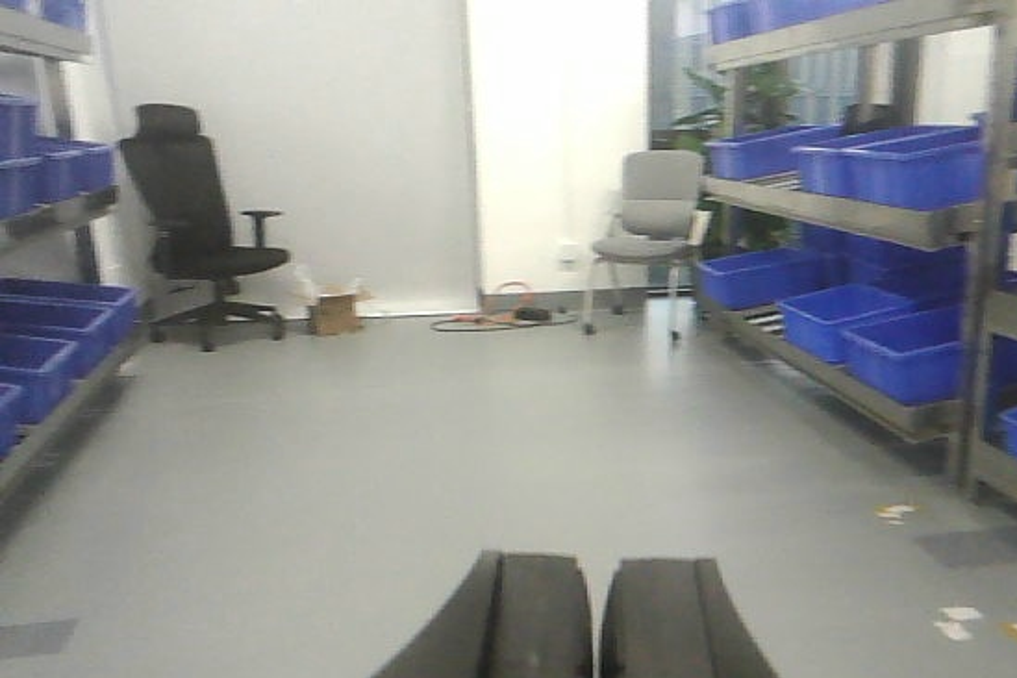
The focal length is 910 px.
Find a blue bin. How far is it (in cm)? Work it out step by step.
Position in the image: (817, 319)
Edges: (784, 336), (912, 308)
Span in the image = √((912 - 784)² + (336 - 308)²) = 131 px
True span ≈ 42.3 cm
Distance = focal length · true span / span in the image = 910 · 42.3 / 131 = 293.8 cm
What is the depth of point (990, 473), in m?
2.35
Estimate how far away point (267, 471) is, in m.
2.77
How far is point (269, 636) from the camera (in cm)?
190.5
